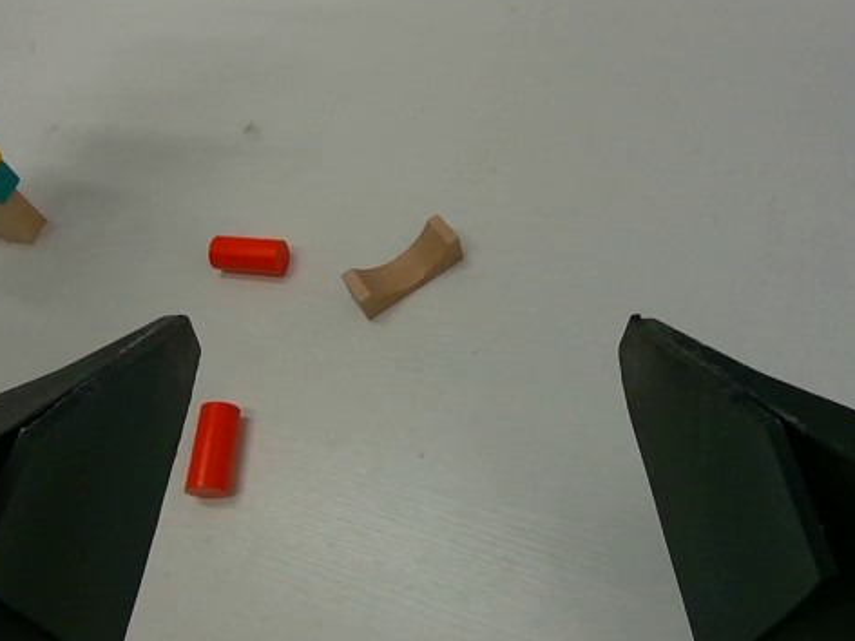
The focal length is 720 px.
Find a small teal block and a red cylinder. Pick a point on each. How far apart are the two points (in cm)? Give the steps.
Small teal block: pixel (0, 185), depth ~ 50.5 cm
Red cylinder: pixel (218, 426), depth ~ 40.8 cm
Offset in the image plane ~ 23.1 cm
Depth offset = 50.5 - 40.8 = 9.7 cm
Straight-line distance = sqrt(offset in the image plane**2 + depth offset**2) = sqrt(23.1**2 + 9.7**2) = 25.1 cm
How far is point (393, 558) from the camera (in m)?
0.369
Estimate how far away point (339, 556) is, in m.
0.375
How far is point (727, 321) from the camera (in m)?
0.408
